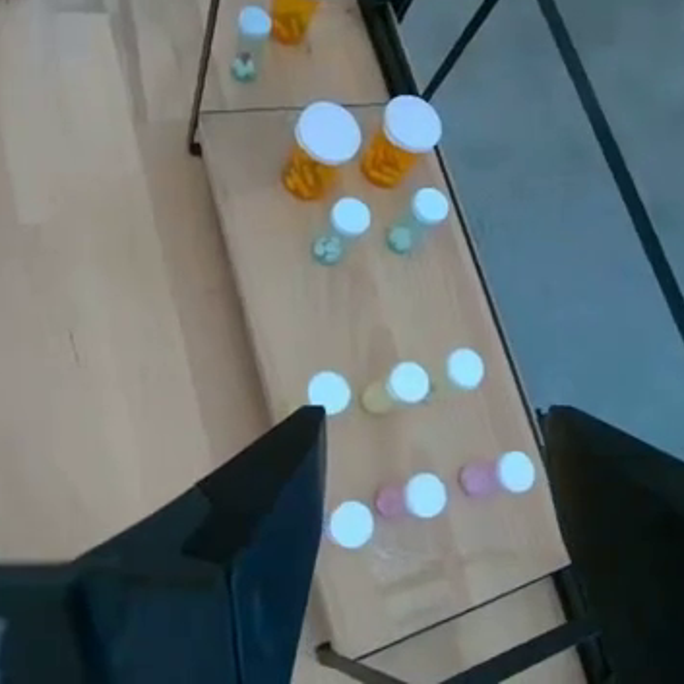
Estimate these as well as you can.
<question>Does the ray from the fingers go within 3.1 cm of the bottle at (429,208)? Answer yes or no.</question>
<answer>No.</answer>
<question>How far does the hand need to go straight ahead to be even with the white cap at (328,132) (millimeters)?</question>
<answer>355 mm ahead.</answer>
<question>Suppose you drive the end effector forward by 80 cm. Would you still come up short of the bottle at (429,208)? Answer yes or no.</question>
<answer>No.</answer>
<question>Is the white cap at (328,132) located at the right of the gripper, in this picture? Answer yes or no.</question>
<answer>No.</answer>
